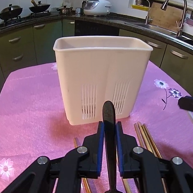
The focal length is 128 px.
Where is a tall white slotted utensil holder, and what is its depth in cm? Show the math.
Pixel: (103, 74)
Edge pixels: (59, 82), (145, 70)
Span in the image = sqrt((145 - 59)**2 + (82 - 70)**2) = 87 px
Real span ~ 13.2 cm
Depth = focal length * real span / span in the image = 128 * 13.2 / 87 = 19.4 cm
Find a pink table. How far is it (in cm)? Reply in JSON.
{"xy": [27, 107], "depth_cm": 25.7}
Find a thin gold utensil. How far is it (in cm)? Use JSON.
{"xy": [89, 190], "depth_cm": 15.0}
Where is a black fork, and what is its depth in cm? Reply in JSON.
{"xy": [110, 145], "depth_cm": 11.6}
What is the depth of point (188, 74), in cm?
72.6
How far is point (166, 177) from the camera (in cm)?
6.2
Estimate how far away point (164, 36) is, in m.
0.74
